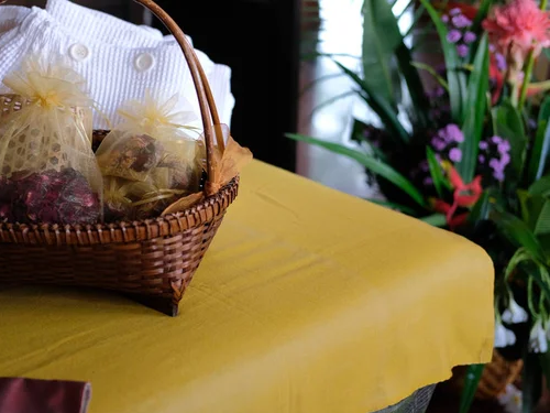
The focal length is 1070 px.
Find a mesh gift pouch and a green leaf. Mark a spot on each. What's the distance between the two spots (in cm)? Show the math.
Mesh gift pouch: at (36, 151), depth ≈ 114.5 cm
Green leaf: at (474, 110), depth ≈ 168.2 cm
Difference across the image ≈ 60.3 cm
Depth difference = 168.2 - 114.5 = 53.7 cm
Straight-line distance = √(difference across the image² + depth difference²) = √(60.3² + 53.7²) = 80.7 cm
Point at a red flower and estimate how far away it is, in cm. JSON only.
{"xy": [459, 197], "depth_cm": 165.8}
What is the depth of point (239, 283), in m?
1.21
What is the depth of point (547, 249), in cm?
158.1
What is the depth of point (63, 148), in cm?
115.2
